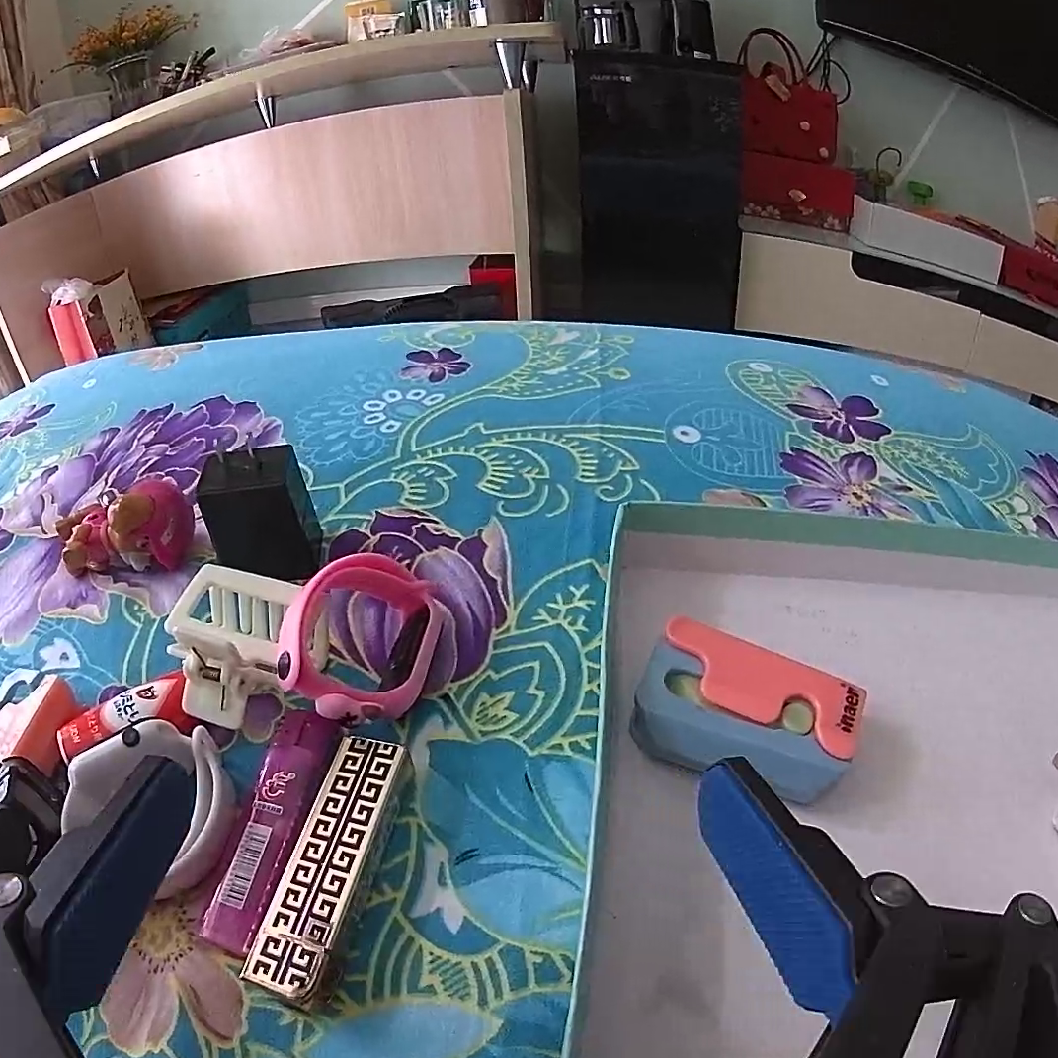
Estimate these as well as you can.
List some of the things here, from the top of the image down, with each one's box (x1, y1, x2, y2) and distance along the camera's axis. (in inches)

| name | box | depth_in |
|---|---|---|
| black refrigerator | [573, 51, 741, 331] | 33.5 |
| red handbag | [741, 152, 855, 231] | 39.0 |
| black box | [196, 445, 323, 582] | 8.9 |
| pink figurine toy | [108, 475, 196, 571] | 9.6 |
| pink wristwatch | [278, 552, 447, 720] | 8.1 |
| white claw clip | [165, 563, 328, 729] | 7.5 |
| blue and coral toy | [630, 616, 866, 803] | 6.3 |
| purple box | [199, 711, 343, 958] | 7.0 |
| white claw clip | [60, 719, 235, 899] | 6.1 |
| patterned rectangular lighter | [242, 736, 410, 1009] | 5.6 |

